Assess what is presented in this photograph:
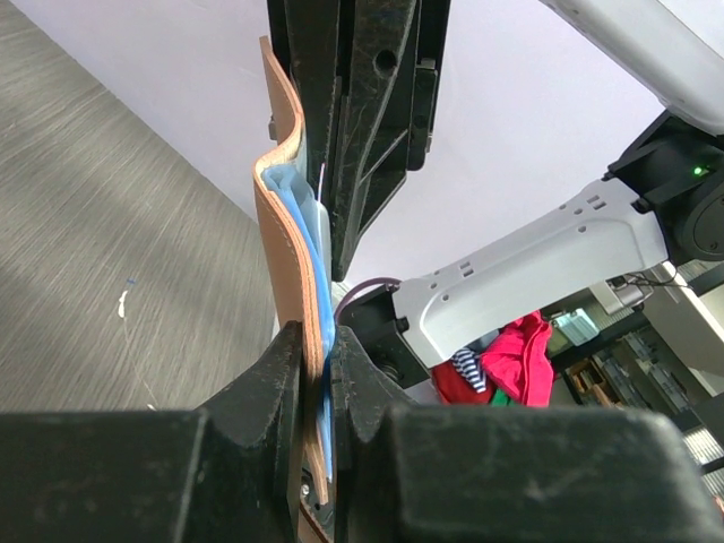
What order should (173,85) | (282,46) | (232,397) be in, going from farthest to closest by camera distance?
(173,85)
(282,46)
(232,397)

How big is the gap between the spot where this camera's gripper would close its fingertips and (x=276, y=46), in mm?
118

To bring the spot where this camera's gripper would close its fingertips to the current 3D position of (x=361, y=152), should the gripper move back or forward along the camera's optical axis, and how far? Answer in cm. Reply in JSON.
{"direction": "forward", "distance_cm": 3.1}

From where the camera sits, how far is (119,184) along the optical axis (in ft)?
1.510

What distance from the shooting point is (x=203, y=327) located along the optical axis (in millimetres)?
437

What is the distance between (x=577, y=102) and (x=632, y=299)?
16.66 inches

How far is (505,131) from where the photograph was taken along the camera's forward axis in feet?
2.122

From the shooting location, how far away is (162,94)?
572mm

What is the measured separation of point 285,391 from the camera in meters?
0.090

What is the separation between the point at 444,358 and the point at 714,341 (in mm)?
692

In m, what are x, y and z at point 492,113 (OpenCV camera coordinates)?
(0.163, -0.199, 0.632)

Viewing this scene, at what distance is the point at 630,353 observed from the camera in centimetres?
470.8

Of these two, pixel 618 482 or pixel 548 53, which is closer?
pixel 618 482

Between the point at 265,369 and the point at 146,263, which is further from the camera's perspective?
the point at 146,263

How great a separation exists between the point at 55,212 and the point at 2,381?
16.0 centimetres

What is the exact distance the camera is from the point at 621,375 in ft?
15.221

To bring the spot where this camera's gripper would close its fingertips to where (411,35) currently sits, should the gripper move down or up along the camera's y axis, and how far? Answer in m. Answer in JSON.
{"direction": "up", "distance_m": 0.111}

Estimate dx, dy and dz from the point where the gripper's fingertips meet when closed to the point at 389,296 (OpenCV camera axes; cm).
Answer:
(3.7, 0.3, 27.6)

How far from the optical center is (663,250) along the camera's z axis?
35.6 cm

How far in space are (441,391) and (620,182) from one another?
1.665 ft

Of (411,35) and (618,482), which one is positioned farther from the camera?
(411,35)

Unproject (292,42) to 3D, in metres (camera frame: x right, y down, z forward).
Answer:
(-0.026, -0.084, 0.178)

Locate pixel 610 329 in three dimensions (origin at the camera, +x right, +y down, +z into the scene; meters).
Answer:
(2.035, 0.481, 4.179)

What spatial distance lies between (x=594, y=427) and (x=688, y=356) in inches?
43.45

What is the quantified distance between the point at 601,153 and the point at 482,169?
0.153 metres

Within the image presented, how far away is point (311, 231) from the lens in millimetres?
135

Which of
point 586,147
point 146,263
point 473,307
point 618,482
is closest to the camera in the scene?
point 618,482
